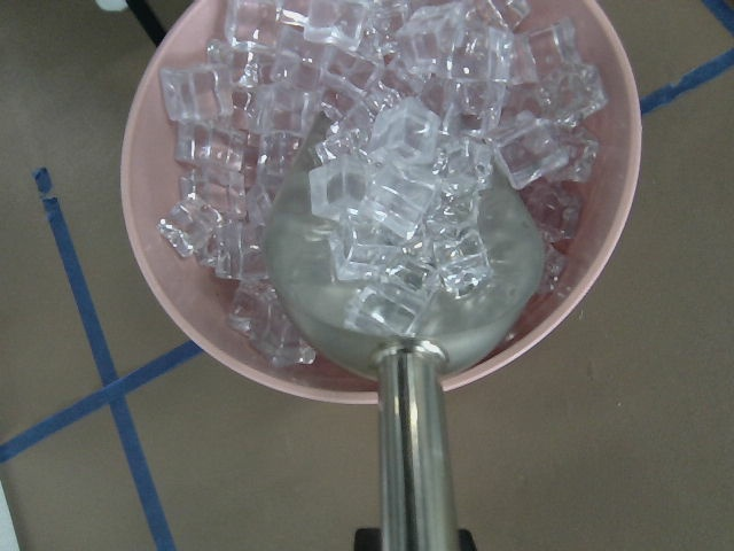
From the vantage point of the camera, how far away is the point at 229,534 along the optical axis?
0.896 feet

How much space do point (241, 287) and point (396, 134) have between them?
0.110 meters

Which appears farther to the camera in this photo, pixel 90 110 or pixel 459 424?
pixel 90 110

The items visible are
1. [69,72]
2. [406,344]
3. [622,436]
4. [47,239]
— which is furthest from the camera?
[69,72]

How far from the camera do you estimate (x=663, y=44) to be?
29.2 centimetres

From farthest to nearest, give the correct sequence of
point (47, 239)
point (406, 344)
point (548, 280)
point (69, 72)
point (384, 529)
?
point (69, 72) → point (47, 239) → point (548, 280) → point (406, 344) → point (384, 529)

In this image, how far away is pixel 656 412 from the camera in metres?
0.250

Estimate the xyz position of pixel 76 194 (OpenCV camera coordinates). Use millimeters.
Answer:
(-188, -51, 340)

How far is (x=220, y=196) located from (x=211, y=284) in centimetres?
4.2

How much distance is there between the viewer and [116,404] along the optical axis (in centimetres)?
30.1

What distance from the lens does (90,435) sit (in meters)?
0.300

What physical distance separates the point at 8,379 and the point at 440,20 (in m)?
0.314

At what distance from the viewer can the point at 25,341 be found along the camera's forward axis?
0.322 m

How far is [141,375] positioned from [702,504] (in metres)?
0.291

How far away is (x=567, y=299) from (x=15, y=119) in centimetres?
38.1

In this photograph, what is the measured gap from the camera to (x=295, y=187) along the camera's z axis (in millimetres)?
155

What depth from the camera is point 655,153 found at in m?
0.279

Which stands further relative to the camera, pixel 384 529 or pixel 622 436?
pixel 622 436

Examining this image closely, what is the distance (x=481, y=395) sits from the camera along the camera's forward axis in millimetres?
267

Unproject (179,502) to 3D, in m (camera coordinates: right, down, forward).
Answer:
(-0.100, 0.121, 0.281)

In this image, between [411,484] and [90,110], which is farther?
[90,110]

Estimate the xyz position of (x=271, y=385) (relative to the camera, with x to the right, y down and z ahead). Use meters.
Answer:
(-0.035, 0.040, 0.189)

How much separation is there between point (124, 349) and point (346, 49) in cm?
21.0
